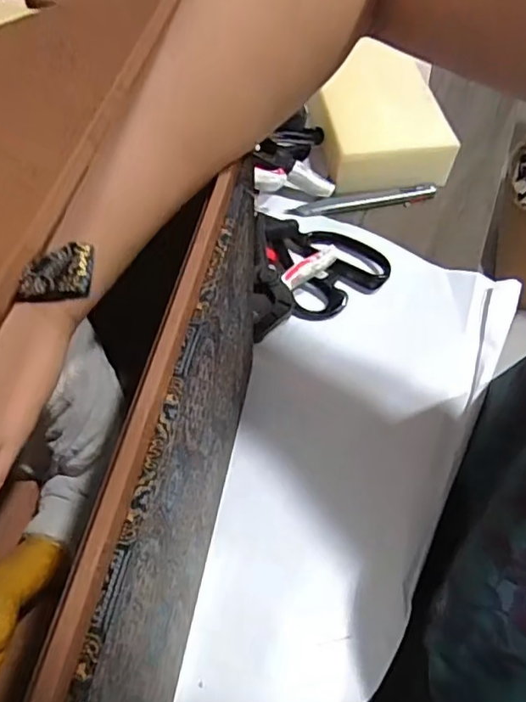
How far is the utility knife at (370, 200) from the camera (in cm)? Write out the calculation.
Edge pixels: (285, 212), (436, 191)
Real size parallel to the image plane: about 15.3 cm
Size in pixels = sqrt((436 - 285)^2 + (212 - 191)^2) = 152 px
Focal length: about 590 px
Depth = focal length * real size / size in pixels = 590 * 15.3 / 152 = 59.4 cm
